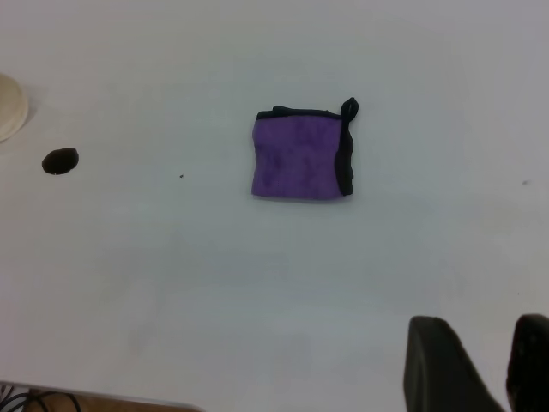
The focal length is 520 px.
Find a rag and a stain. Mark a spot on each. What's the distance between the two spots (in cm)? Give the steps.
Rag: pixel (303, 155), depth ≈ 58.2 cm
Stain: pixel (59, 160), depth ≈ 62.3 cm
Difference across the image ≈ 28.6 cm
Depth difference = 62.3 - 58.2 = 4.1 cm
Total distance = sqrt(difference across the image^2 + depth difference^2) = sqrt(28.6^2 + 4.1^2) = 28.9 cm
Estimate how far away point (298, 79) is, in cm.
65.8
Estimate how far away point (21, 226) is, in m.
0.58
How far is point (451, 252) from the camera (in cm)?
51.6
